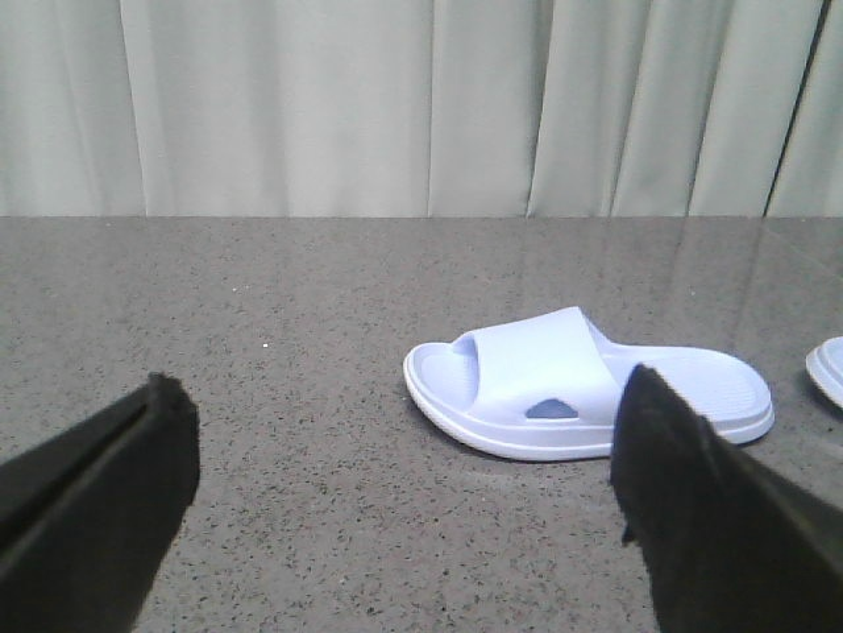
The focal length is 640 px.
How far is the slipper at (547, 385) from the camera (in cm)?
42.7
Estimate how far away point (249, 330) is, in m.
0.515
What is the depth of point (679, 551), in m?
0.086
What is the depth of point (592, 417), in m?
0.381
